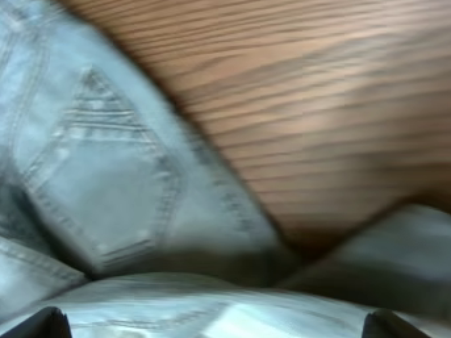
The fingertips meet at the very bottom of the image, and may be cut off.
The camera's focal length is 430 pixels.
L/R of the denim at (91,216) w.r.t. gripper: Left.
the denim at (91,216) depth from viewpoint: 35.8 cm.
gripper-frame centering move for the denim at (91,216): Left 10.5 cm, down 10.8 cm.
